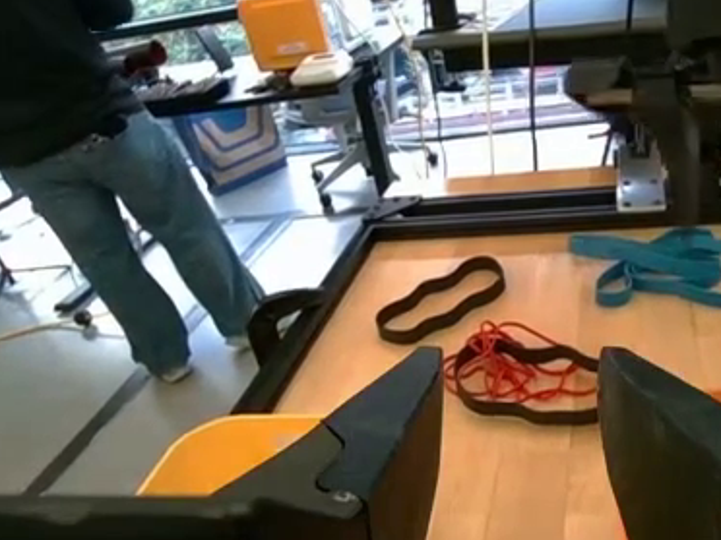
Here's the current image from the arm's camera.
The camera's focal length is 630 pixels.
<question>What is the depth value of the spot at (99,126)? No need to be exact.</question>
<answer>5 ft.</answer>
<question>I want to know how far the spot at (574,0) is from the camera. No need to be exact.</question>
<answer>3 ft.</answer>
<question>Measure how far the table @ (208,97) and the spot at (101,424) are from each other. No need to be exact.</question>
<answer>3 ft.</answer>
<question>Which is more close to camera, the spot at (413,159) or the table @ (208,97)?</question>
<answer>The table @ (208,97).</answer>
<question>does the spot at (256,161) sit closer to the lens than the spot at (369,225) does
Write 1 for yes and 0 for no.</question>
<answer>0</answer>
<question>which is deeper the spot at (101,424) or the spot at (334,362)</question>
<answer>The spot at (101,424).</answer>
